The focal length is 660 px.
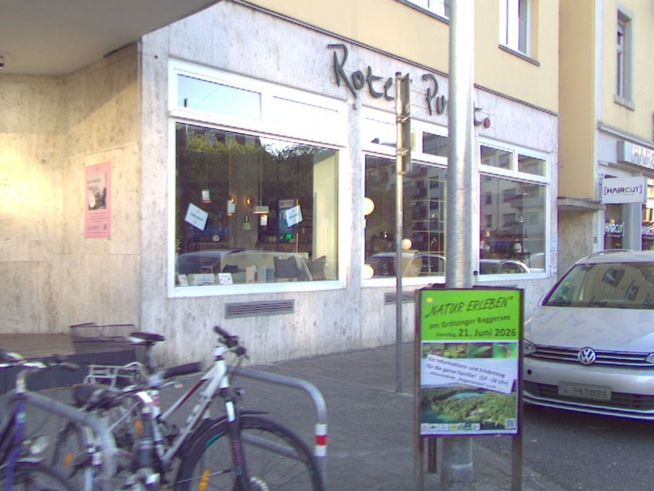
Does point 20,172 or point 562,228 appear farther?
point 562,228

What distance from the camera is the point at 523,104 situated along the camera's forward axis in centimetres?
1418

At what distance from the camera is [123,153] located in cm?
706

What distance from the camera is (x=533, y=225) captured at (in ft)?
51.2

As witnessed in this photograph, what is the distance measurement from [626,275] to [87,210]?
6215 millimetres

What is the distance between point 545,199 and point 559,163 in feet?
2.63

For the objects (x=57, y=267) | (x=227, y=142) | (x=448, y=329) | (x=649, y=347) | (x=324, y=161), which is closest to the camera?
(x=448, y=329)

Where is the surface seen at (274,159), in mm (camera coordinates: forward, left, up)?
(19270, 1561, 2406)

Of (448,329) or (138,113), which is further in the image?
(138,113)

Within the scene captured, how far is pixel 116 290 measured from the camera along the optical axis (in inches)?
282

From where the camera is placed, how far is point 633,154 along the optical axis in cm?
1897

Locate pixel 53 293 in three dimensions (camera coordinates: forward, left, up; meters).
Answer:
(7.92, 3.46, -0.58)

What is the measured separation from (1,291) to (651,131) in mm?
18479

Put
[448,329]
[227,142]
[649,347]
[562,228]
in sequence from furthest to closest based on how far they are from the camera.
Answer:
[562,228] → [227,142] → [649,347] → [448,329]

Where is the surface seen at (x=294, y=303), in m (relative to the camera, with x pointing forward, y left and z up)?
(8.77, 0.45, -0.73)

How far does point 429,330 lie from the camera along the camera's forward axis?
165 inches

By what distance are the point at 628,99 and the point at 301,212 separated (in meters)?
13.2

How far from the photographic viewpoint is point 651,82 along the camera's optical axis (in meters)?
20.5

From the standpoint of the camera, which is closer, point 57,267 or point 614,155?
point 57,267

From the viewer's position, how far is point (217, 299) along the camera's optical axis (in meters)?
7.72

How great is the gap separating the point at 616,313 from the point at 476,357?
9.93 feet

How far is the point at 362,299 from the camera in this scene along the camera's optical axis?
9.97m

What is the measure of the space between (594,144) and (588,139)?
7.0 inches
